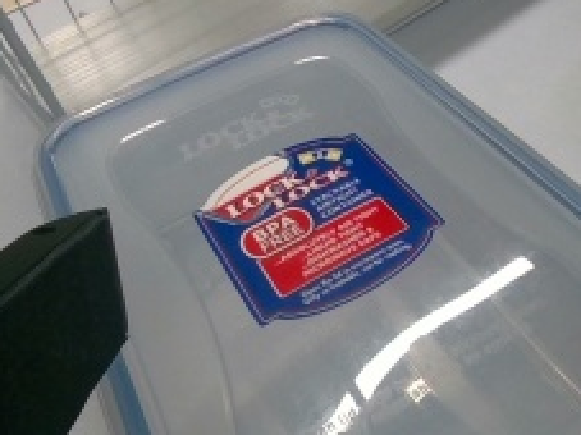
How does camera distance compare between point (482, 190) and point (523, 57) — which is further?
point (523, 57)

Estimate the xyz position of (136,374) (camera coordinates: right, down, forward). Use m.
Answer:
(-0.054, 0.056, 0.198)

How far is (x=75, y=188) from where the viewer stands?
0.256 metres

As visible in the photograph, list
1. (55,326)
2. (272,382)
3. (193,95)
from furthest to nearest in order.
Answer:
(193,95) > (272,382) > (55,326)

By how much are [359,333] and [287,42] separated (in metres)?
0.172

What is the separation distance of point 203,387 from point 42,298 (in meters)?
0.123

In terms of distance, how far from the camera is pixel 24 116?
0.324 m

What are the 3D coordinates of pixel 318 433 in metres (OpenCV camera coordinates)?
(0.009, 0.069, 0.172)

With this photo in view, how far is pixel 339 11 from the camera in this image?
0.312m

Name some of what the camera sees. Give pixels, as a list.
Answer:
- red-and-blue label (316, 226)

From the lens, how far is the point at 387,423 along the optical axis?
0.558ft

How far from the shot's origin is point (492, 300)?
0.193 m

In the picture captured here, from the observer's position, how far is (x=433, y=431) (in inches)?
6.52

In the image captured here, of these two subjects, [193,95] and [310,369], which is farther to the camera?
[193,95]

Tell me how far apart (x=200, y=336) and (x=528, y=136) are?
16.7cm

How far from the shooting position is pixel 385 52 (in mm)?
291

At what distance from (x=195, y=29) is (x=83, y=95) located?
0.074 meters

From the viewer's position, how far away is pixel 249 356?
0.195 m
